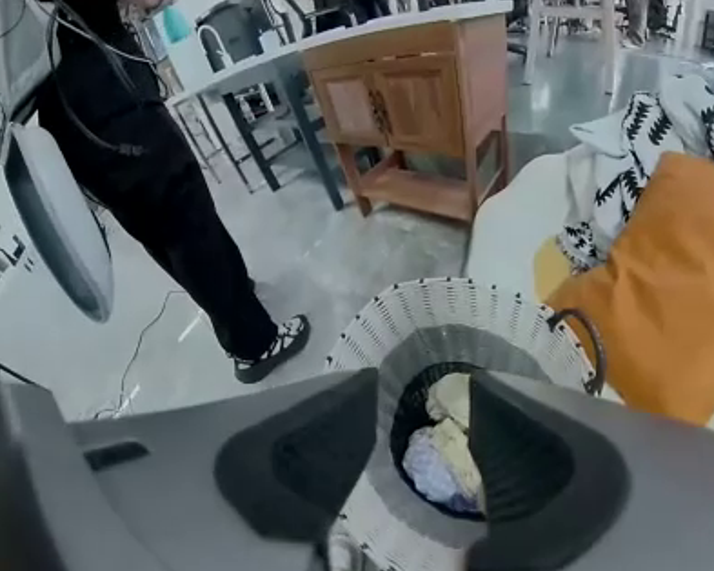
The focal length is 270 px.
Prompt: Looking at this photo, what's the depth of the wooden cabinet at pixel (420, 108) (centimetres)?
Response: It's 66.2 centimeters away.

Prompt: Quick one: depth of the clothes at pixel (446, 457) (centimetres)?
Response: Close to 53.5 centimeters.

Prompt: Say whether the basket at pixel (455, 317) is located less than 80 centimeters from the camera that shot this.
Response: yes

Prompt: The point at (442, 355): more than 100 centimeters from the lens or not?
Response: no

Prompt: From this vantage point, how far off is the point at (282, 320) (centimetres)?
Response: Approximately 116.0 centimeters.

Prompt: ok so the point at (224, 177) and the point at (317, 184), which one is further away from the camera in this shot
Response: The point at (224, 177) lies farther out.

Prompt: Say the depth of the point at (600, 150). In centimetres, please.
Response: Somewhere near 46.4 centimeters.

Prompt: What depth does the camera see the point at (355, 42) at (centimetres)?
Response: I'd say 61.2 centimeters.

